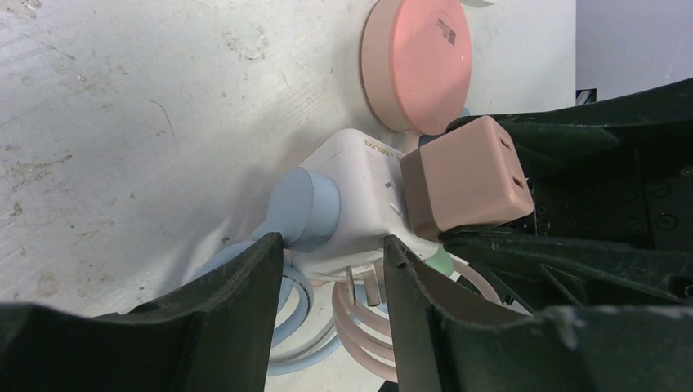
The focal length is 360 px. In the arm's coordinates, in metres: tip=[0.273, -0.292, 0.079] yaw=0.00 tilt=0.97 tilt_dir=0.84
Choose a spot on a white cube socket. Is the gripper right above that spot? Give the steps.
White cube socket: pixel (359, 204)
Spot straight below the gripper: (332, 240)
Offset right in the picture ≈ 0.008 m
Offset up in the picture ≈ 0.016 m
Picture right, in the arm's axes = (cos(yaw), sin(yaw)) = (cos(0.00), sin(0.00)) = (1.000, 0.000)
Picture up, in the arm's axes = (-sin(yaw), cos(yaw)) = (0.000, 1.000)
Move = offset right × picture right + offset up × picture up = 0.008 × (1.000, 0.000) + 0.016 × (0.000, 1.000) = (0.008, 0.016) m
Target = tip + move = (0.273, -0.292) + (0.008, 0.016) = (0.281, -0.276) m
Length of the move = √(0.008² + 0.016²) = 0.018 m
Lined up (within 0.02 m)? 0.018 < 0.02, so yes
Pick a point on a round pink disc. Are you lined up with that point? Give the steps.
Round pink disc: pixel (417, 61)
Spot straight below the gripper: (332, 240)
Offset right in the picture ≈ 0.109 m
Offset up in the picture ≈ 0.087 m
Picture right, in the arm's axes = (cos(yaw), sin(yaw)) = (cos(0.00), sin(0.00)) = (1.000, 0.000)
Picture up, in the arm's axes = (-sin(yaw), cos(yaw)) = (0.000, 1.000)
Move = offset right × picture right + offset up × picture up = 0.109 × (1.000, 0.000) + 0.087 × (0.000, 1.000) = (0.109, 0.087) m
Target = tip + move = (0.273, -0.292) + (0.109, 0.087) = (0.382, -0.205) m
Length of the move = √(0.109² + 0.087²) = 0.139 m
Lined up (within 0.02 m)? 0.139 ≥ 0.02, so no
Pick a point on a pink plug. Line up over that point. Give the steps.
Pink plug: pixel (467, 175)
Spot straight below the gripper: (332, 240)
Offset right in the picture ≈ 0.035 m
Offset up in the picture ≈ 0.028 m
Picture right, in the arm's axes = (cos(yaw), sin(yaw)) = (cos(0.00), sin(0.00)) = (1.000, 0.000)
Picture up, in the arm's axes = (-sin(yaw), cos(yaw)) = (0.000, 1.000)
Move = offset right × picture right + offset up × picture up = 0.035 × (1.000, 0.000) + 0.028 × (0.000, 1.000) = (0.035, 0.028) m
Target = tip + move = (0.273, -0.292) + (0.035, 0.028) = (0.308, -0.264) m
Length of the move = √(0.035² + 0.028²) = 0.045 m
Already lined up (within 0.02 m)? 0.045 ≥ 0.02, so no
